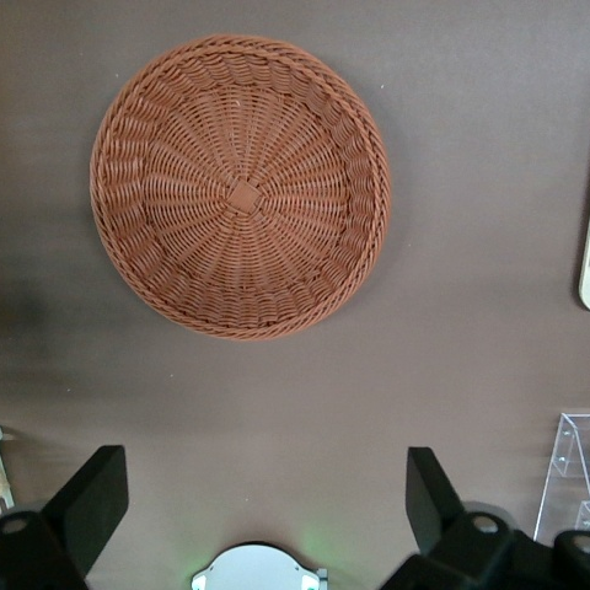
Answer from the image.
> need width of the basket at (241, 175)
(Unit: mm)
Approximately 287 millimetres.
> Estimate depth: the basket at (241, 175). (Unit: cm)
49.4 centimetres or so.
